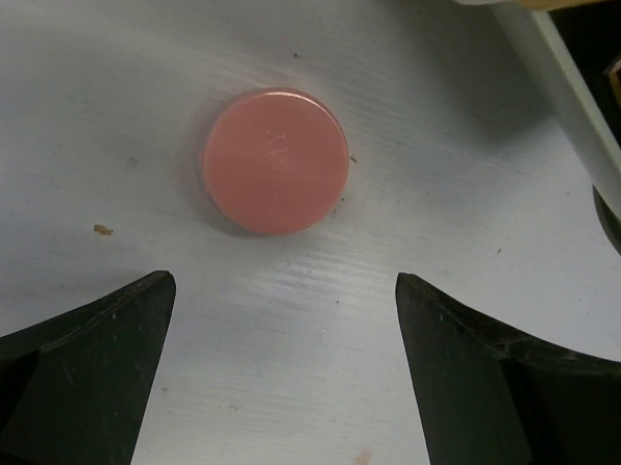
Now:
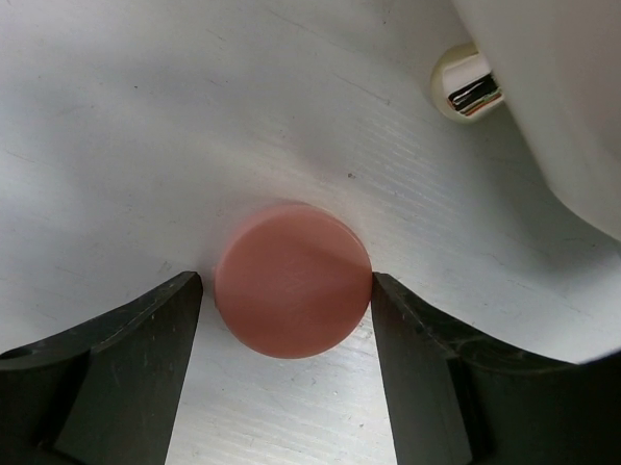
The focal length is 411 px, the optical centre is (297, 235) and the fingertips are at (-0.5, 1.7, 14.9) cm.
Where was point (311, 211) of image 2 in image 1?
[272, 90]
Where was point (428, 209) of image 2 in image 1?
[372, 83]
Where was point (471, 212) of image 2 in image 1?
[412, 84]
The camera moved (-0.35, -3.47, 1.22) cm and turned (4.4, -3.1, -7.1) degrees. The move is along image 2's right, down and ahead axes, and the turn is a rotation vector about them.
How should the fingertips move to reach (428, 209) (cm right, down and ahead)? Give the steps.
Match in image 1: (372, 83)
Lens distortion: small
Corrected for the turn = (372, 83) rotated by (-4.4, 3.1, 7.1) degrees = (409, 128)
Shift in y = 128 − 209 = -81 px
Pixels from centre = 128 − 235 = -107 px
Depth = (focal length × move down − pixels from centre × move ahead) ÷ shift = (411 × (-3.47) − (-107) × 1.22) ÷ (-81) = (-1426.17 − (-130.54)) ÷ (-81) = -1295.63 ÷ (-81) = 16.0 cm
Right of the camera = (x − centre x) × depth ÷ focal length = (428 − 297) × 16.0 ÷ 411 = 5.1 cm
Down from the camera = (y − centre y) × depth ÷ focal length = (209 − 235) × 16.0 ÷ 411 = -1.0 cm
Offset = (right, down, depth) − fingertips = (5.1, -1.0, 16.0) − (-0.5, 1.7, 14.9) = (5.6, -2.7, 1.1) cm
Is that point where the fingertips would close? no
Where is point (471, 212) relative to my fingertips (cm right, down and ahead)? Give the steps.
Match in image 1: (412, 84)
Lens distortion: small
Corrected for the turn = (412, 84) rotated by (-4.4, 3.1, 7.1) degrees = (449, 133)
Shift in y = 133 − 212 = -79 px
Pixels from centre = 133 − 235 = -102 px
Depth = (focal length × move down − pixels from centre × move ahead) ÷ shift = (411 × (-3.47) − (-102) × 1.22) ÷ (-79) = (-1426.17 − (-124.44)) ÷ (-79) = -1301.73 ÷ (-79) = 16.5 cm
Right of the camera = (x − centre x) × depth ÷ focal length = (471 − 297) × 16.5 ÷ 411 = 7.0 cm
Down from the camera = (y − centre y) × depth ÷ focal length = (212 − 235) × 16.5 ÷ 411 = -0.9 cm
Offset = (right, down, depth) − fingertips = (7.0, -0.9, 16.5) − (-0.5, 1.7, 14.9) = (7.5, -2.6, 1.6) cm
Is that point where the fingertips would close? no
